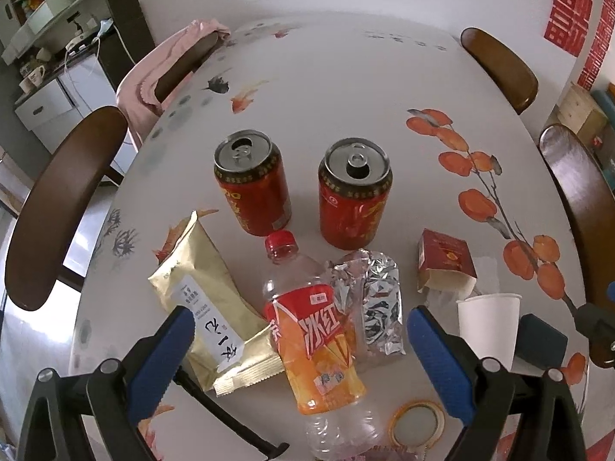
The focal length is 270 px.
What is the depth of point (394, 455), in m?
0.187
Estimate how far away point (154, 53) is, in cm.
51.1
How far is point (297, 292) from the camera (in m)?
0.213
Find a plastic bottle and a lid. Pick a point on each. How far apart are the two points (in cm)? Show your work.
Plastic bottle: pixel (300, 312), depth ≈ 20.6 cm
Lid: pixel (243, 150), depth ≈ 22.6 cm
Gap across the image ≈ 14.7 cm
Depth gap = 22.6 − 20.6 = 2.0 cm
Straight-line distance = √(gap across the image² + depth gap²) = √(14.7² + 2.0²) = 14.8 cm
